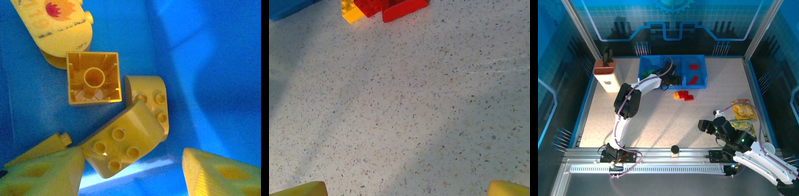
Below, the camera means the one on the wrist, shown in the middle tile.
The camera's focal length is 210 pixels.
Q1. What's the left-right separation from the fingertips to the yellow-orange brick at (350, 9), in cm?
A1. Left 7.9 cm.

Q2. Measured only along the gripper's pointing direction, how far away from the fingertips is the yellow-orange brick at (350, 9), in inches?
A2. 10.3 in.

